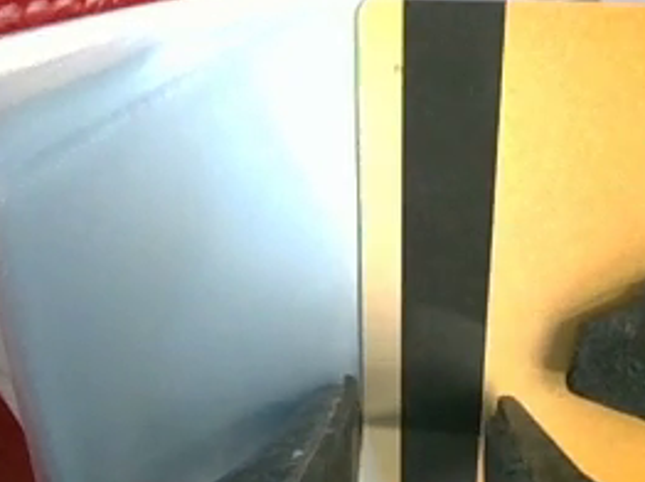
the depth at point (166,75) (millimetres)? Return JSON.
Answer: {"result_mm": 113}
Depth to point (57,475), please. (in millimetres) Return JSON.
Answer: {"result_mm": 121}
So how far away from us is point (237,222) in this picture (millimetres)? Return JSON.
Answer: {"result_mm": 125}
